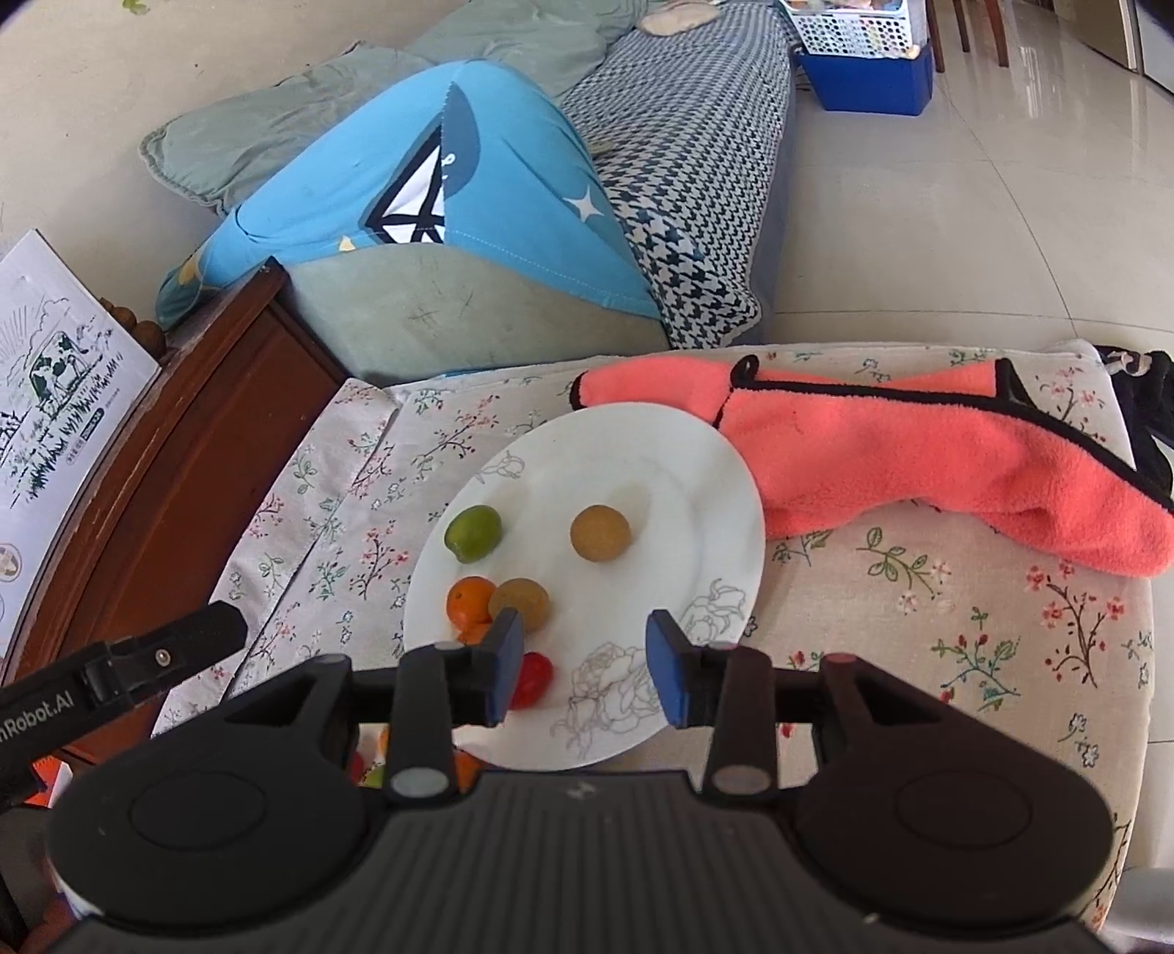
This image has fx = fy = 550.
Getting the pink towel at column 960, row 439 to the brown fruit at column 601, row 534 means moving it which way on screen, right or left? left
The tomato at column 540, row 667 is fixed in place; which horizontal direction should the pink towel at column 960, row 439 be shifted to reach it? left
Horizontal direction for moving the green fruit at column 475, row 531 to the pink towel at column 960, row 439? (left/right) right
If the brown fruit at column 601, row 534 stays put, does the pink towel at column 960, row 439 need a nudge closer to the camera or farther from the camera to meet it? farther
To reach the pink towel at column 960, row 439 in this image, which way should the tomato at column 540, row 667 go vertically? up
